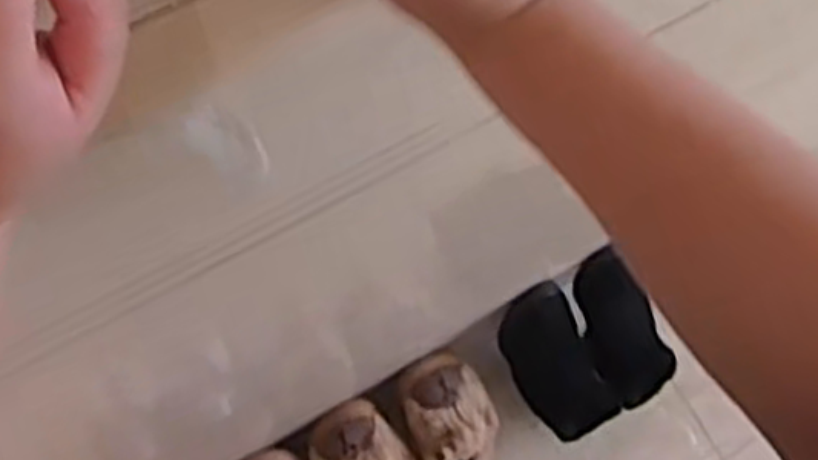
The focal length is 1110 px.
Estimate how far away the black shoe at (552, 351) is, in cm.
138.0
